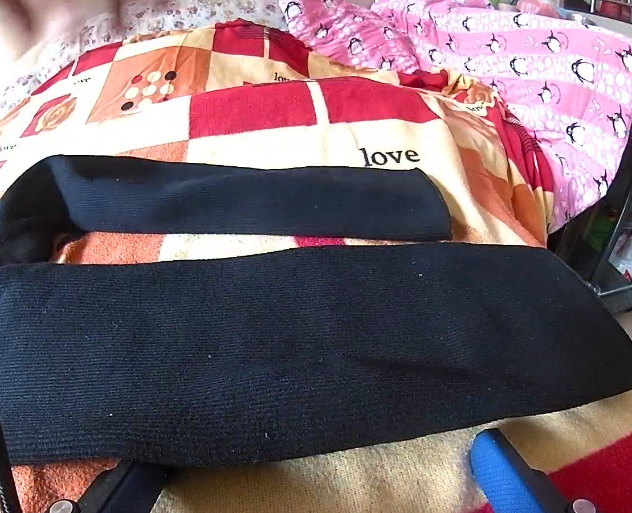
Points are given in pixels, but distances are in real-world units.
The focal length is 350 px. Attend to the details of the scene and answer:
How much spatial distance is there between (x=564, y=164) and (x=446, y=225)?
1.831 feet

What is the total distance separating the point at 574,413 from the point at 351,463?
99mm

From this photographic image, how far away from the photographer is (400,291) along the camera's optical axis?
0.16 meters

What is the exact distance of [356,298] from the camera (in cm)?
15.1

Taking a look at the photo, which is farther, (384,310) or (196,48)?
(196,48)

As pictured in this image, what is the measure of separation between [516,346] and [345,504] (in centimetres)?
10.0

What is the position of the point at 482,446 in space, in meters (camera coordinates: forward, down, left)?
(0.093, 0.059, -0.055)

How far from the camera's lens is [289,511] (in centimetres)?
8.5

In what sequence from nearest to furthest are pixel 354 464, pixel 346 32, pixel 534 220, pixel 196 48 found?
1. pixel 354 464
2. pixel 534 220
3. pixel 196 48
4. pixel 346 32

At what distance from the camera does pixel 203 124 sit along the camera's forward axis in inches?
13.06

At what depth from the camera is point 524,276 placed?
0.17 metres

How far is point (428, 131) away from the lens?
1.113 ft

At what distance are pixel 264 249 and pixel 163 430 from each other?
129mm

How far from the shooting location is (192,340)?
123mm

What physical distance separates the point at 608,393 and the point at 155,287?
0.21 m

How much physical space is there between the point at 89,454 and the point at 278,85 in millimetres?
386

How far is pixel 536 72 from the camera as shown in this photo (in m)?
0.61

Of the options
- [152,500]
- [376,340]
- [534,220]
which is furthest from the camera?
[534,220]

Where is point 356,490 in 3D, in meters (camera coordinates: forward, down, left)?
(0.091, 0.072, -0.013)

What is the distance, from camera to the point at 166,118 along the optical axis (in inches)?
13.15

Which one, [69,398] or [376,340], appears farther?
[376,340]

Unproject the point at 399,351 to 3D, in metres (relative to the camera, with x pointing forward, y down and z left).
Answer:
(0.128, 0.035, -0.032)

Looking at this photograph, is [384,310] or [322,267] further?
[322,267]
